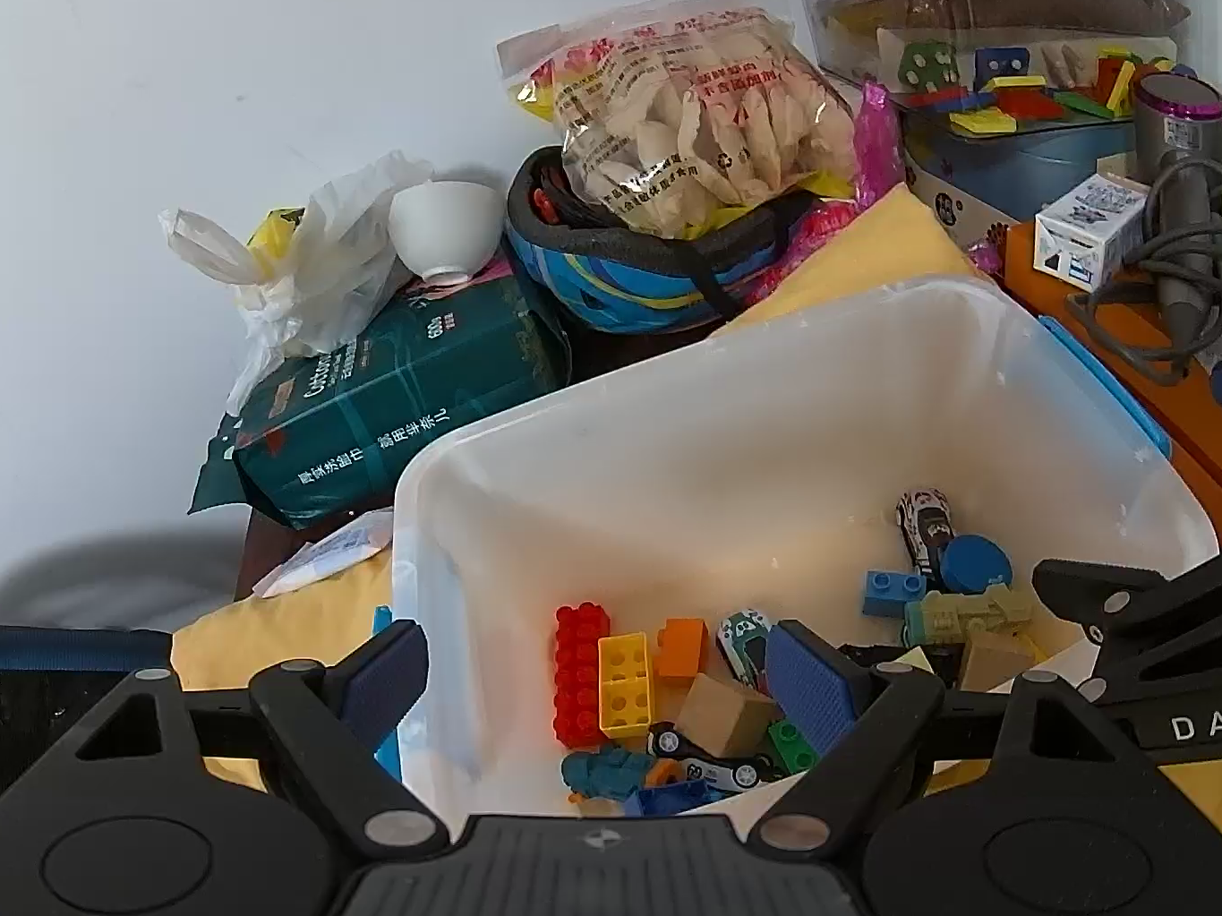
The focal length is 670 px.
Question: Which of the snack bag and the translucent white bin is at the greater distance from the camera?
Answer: the snack bag

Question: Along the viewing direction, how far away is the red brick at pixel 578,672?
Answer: 12.5 in

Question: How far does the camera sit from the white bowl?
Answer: 18.8 in

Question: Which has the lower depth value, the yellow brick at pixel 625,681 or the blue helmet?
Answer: the yellow brick

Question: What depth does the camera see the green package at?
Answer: 18.5 in

